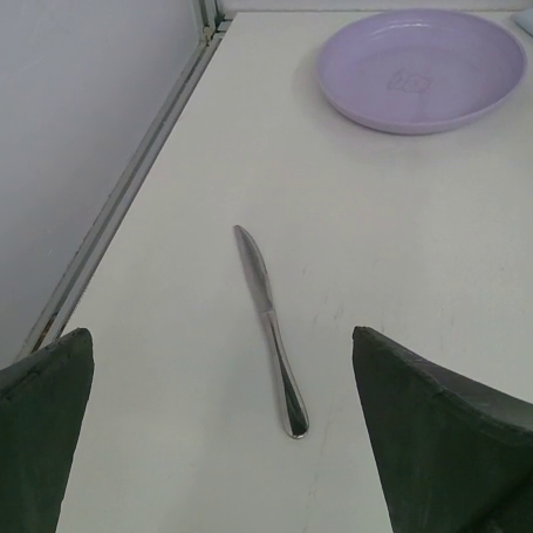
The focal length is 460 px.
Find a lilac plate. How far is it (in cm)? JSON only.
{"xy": [423, 69], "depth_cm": 47.8}
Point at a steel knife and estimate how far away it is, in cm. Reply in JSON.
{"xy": [271, 329], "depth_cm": 34.5}
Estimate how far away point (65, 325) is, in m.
0.389
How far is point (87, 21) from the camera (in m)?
0.438
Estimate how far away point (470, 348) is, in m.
0.312
